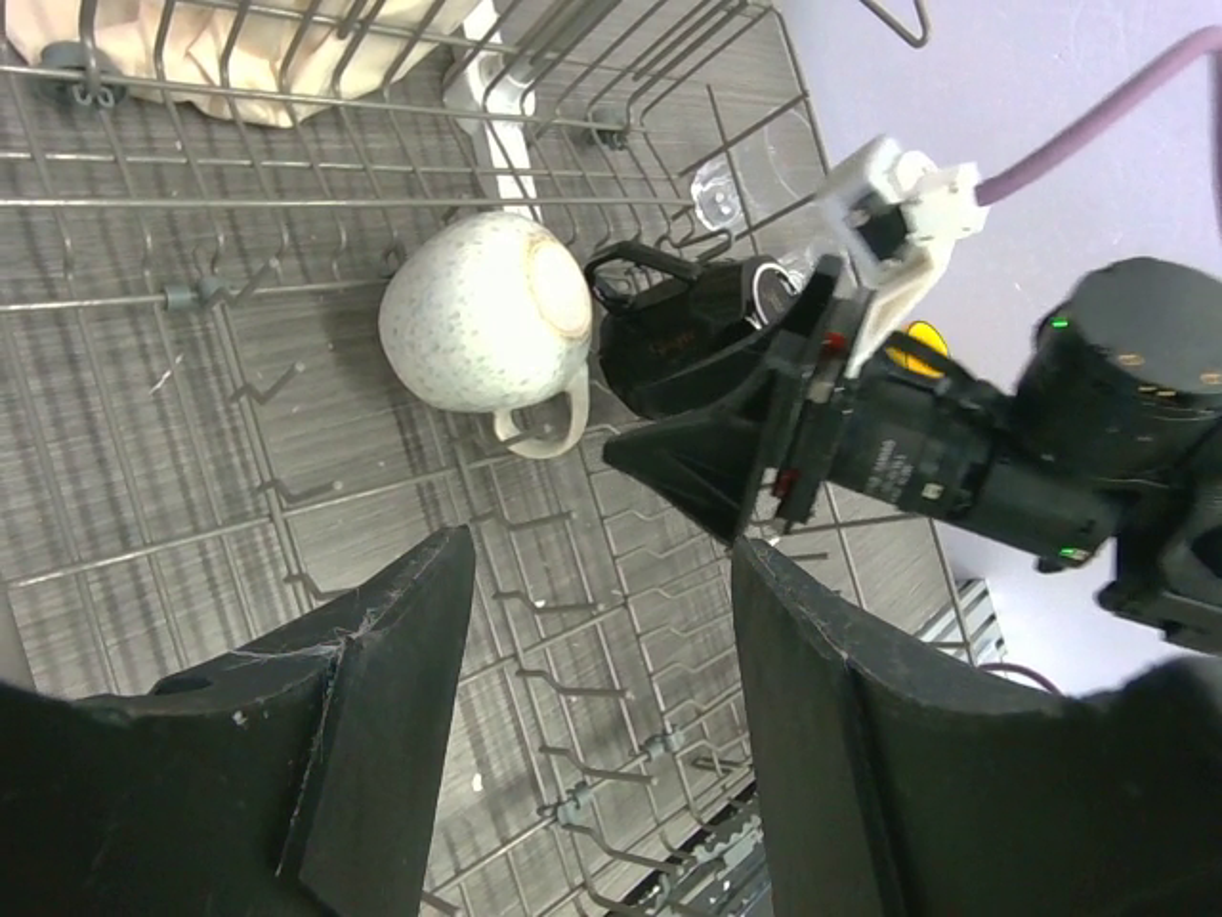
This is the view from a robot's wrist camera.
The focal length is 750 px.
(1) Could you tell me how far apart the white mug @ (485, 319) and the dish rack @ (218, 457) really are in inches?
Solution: 6.0 in
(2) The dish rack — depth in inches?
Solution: 14.4 in
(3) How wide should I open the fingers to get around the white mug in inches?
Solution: 4.0 in
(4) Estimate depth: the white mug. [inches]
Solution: 13.1 in
